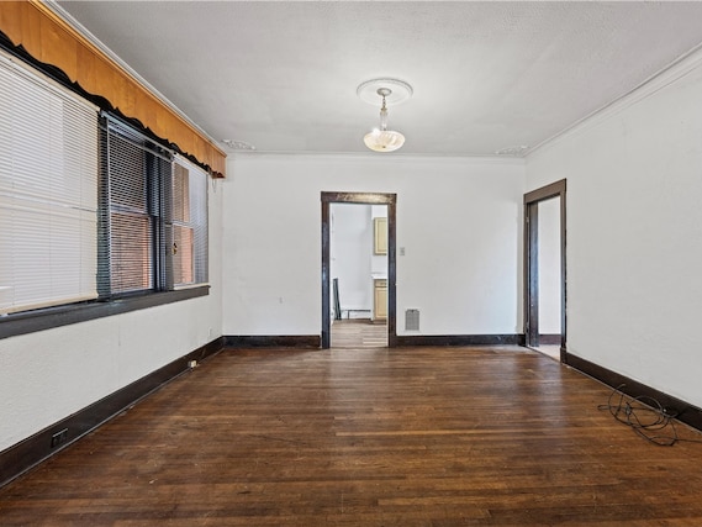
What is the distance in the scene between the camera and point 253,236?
4835mm

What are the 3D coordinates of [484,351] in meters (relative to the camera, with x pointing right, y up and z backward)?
(1.77, -1.16, -4.54)

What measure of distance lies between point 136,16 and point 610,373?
4584 millimetres

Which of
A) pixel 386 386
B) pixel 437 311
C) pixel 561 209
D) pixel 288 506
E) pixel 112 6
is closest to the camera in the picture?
pixel 288 506

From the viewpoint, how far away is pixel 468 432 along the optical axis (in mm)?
2377

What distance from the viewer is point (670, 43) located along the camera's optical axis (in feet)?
7.24

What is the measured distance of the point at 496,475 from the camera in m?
1.90

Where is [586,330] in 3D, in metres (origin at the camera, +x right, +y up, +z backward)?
(2.48, -0.70, -3.55)

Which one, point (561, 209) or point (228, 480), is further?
point (561, 209)

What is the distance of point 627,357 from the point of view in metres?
3.01

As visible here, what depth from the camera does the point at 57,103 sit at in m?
2.25

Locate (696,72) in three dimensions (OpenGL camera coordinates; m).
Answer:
(2.45, 1.35, -2.36)

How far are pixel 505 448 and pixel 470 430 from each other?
28 centimetres

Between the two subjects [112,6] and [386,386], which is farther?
[386,386]

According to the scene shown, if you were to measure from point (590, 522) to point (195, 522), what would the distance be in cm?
180

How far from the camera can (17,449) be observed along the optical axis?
1.96 m

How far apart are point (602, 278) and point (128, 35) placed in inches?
171

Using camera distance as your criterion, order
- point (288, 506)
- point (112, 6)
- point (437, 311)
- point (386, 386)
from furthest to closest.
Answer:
point (437, 311) → point (386, 386) → point (112, 6) → point (288, 506)

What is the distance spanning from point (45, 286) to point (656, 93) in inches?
180

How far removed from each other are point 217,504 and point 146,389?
69.7 inches

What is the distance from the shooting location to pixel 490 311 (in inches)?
192

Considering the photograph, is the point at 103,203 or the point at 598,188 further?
the point at 598,188

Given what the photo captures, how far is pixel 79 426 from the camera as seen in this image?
7.81 feet
